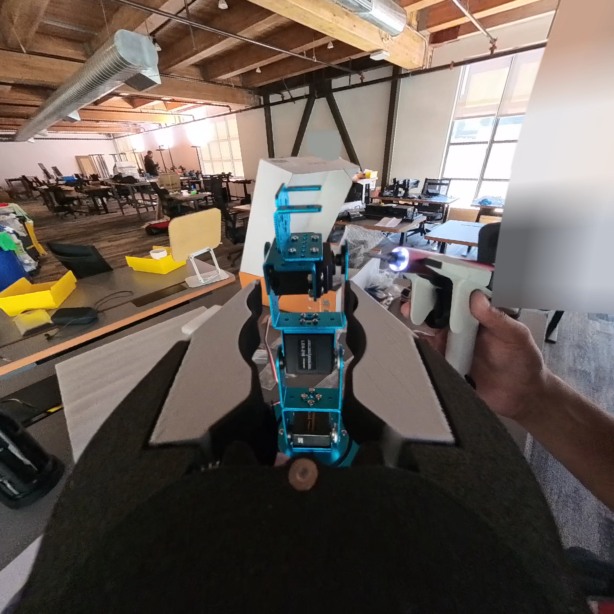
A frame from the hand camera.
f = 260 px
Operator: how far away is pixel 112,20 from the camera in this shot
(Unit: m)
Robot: ~4.083m
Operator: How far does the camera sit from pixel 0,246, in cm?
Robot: ~270.5cm
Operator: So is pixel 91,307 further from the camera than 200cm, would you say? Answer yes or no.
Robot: no
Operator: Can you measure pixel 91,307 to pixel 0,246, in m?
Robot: ~2.809m
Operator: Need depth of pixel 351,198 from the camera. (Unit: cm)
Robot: ~477.6cm
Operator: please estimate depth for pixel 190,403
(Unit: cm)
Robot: ~7.0cm
